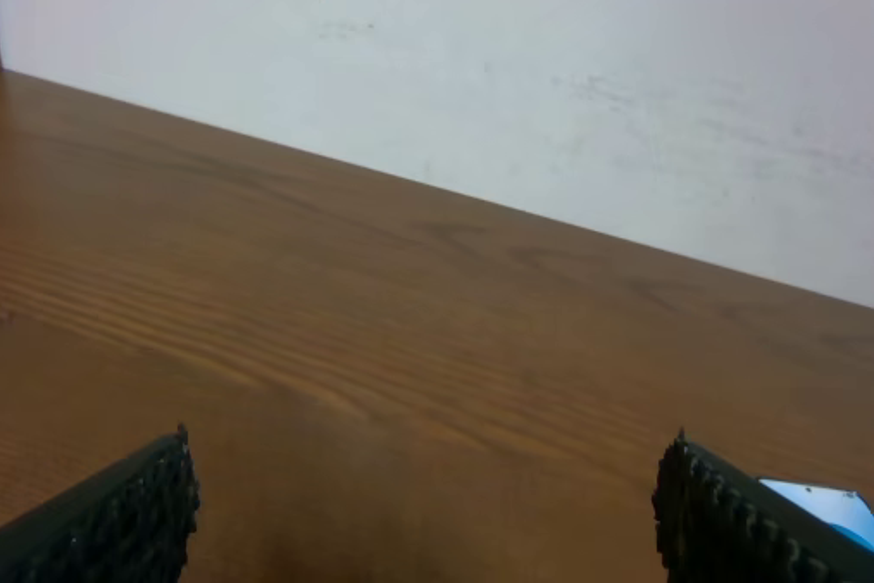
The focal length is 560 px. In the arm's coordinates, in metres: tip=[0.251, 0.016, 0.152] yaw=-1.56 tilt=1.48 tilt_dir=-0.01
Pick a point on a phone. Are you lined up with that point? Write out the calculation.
Phone: at (836, 506)
Spot straight below the gripper: below the picture
Gap right in the picture ≈ 0.285 m
Gap up in the picture ≈ 0.150 m
Picture right, in the arm's axes = (cos(yaw), sin(yaw)) = (cos(-1.56), sin(-1.56)) = (0.011, -1.000)
Picture up, in the arm's axes = (-sin(yaw), cos(yaw)) = (1.000, 0.011)
Move = gap right × picture right + gap up × picture up = 0.285 × (0.011, -1.000) + 0.150 × (1.000, 0.011) = (0.153, -0.283) m
New position = tip + move = (0.251, 0.016) + (0.153, -0.283) = (0.404, -0.267) m
Length of the move = √(0.153² + (-0.283)²) = 0.322 m
Lined up (within 0.02 m)? 0.322 ≥ 0.02, so no
